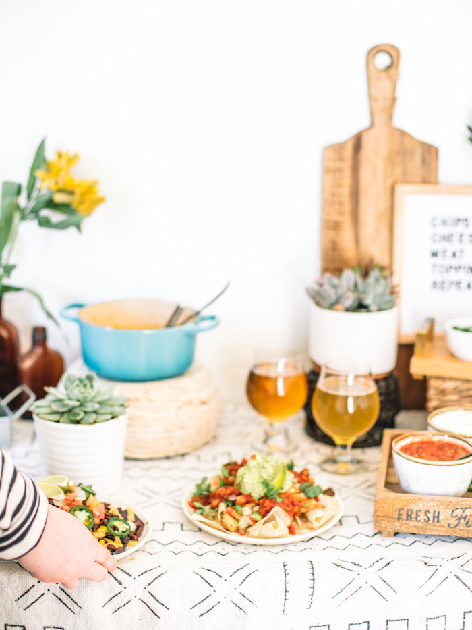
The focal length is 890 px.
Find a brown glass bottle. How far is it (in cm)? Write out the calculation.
Location: (40, 364)
Opposite edges: (26, 416), (42, 326)
Size in the image = √((42 - 26)² + (416 - 326)²) = 91 px
Actual size ≈ 15.8 cm
Distance from the camera = focal length × actual size / size in the image = 890 × 15.8 / 91 = 154.5 cm
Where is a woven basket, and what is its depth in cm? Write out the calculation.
Location: (170, 414)
Opposite edges: (127, 435), (217, 391)
Size in the image = √((217 - 127)² + (435 - 391)²) = 100 px
Actual size ≈ 16.0 cm
Distance from the camera = focal length × actual size / size in the image = 890 × 16.0 / 100 = 142.4 cm
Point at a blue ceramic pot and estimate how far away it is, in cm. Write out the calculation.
Location: (137, 346)
Opposite edges: (82, 341), (194, 349)
Size in the image = √((194 - 82)² + (349 - 341)²) = 112 px
Actual size ≈ 17.9 cm
Distance from the camera = focal length × actual size / size in the image = 890 × 17.9 / 112 = 142.2 cm
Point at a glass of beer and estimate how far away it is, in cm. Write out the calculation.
Location: (345, 410)
Opposite edges: (342, 474), (346, 359)
Size in the image = √((346 - 342)² + (474 - 359)²) = 115 px
Actual size ≈ 17.5 cm
Distance from the camera = focal length × actual size / size in the image = 890 × 17.5 / 115 = 135.4 cm
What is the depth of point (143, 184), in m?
1.580
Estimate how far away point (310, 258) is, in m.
1.589
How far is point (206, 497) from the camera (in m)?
1.253
